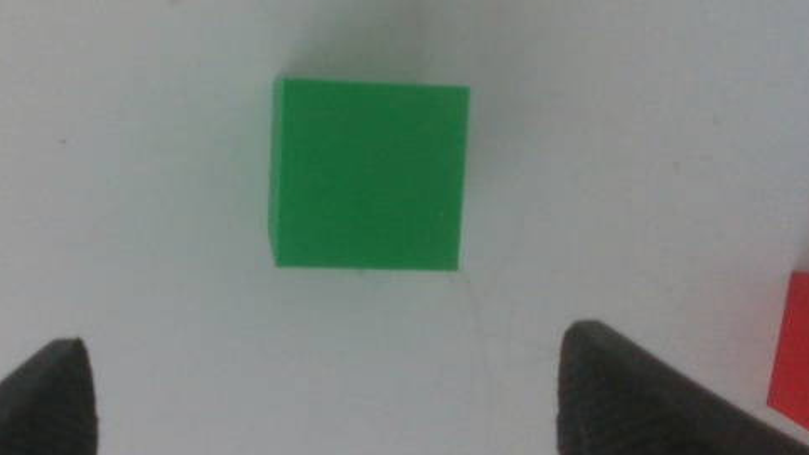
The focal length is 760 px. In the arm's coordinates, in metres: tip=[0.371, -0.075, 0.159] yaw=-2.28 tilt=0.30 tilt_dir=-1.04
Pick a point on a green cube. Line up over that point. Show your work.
Green cube: pixel (369, 174)
Where the gripper would land: (297, 277)
Gap right in the image ≈ 0.020 m
Gap up in the image ≈ 0.026 m
Image right, in the arm's axes = (cos(yaw), sin(yaw)) = (cos(-2.28), sin(-2.28)) = (-0.651, -0.759)
Image up, in the arm's axes = (-sin(yaw), cos(yaw)) = (0.759, -0.651)
Move = gap right × image right + gap up × image up = 0.020 × (-0.651, -0.759) + 0.026 × (0.759, -0.651) = (0.007, -0.032) m
Target = tip + move = (0.371, -0.075) + (0.007, -0.032) = (0.378, -0.107) m
Distance to move = √(0.007² + (-0.032)²) = 0.033 m
Lined up already (within 0.02 m)? 0.033 ≥ 0.02, so no
